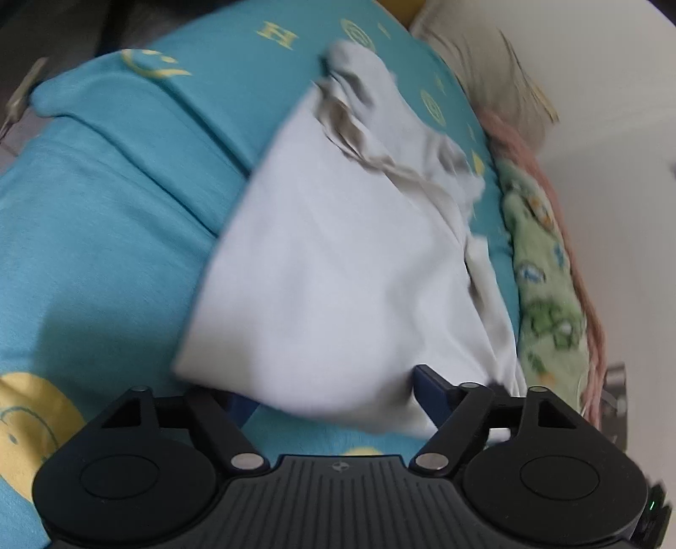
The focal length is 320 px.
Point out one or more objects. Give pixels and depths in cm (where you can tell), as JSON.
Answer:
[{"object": "white shirt", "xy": [338, 270]}, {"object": "bed", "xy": [106, 237], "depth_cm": 12.1}, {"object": "pillow", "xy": [478, 63], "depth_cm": 68.9}]

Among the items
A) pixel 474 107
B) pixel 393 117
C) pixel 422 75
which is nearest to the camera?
pixel 393 117

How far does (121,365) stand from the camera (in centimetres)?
11.5

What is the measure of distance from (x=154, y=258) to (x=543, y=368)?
0.615m

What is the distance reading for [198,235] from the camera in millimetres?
156

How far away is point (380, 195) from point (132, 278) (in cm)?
17.6

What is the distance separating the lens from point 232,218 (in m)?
0.169

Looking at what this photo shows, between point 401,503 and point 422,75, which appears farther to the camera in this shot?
point 422,75

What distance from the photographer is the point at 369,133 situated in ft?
0.769

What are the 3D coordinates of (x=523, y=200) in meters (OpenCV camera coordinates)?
(0.468, -0.237, 0.681)

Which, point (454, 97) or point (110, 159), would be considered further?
point (454, 97)

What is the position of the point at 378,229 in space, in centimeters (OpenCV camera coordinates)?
(2.6, -4.3, 20.8)

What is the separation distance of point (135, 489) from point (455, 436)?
7.4 cm

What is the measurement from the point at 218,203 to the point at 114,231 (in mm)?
62

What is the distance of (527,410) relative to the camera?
0.251 feet

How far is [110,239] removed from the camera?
4.83 inches

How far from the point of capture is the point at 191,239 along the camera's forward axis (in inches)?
5.99

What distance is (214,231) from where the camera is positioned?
16.1 centimetres
